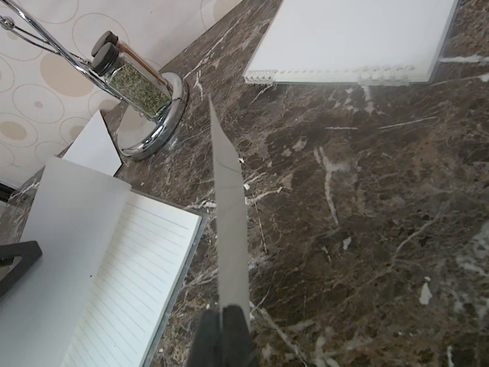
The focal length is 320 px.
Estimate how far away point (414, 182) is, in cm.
22.2
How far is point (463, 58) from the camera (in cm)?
24.2
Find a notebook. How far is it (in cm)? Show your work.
Location: (363, 20)
Edge pixels: (247, 65), (458, 0)
Size in pixels = sqrt((458 - 247)**2 + (65 - 0)**2) = 221 px
True size ~ 21.4 cm
Distance from the camera = focal length * true size / size in pixels = 320 * 21.4 / 221 = 31.0 cm
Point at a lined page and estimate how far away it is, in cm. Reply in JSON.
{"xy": [154, 235], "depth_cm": 37.8}
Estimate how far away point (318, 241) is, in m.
0.247
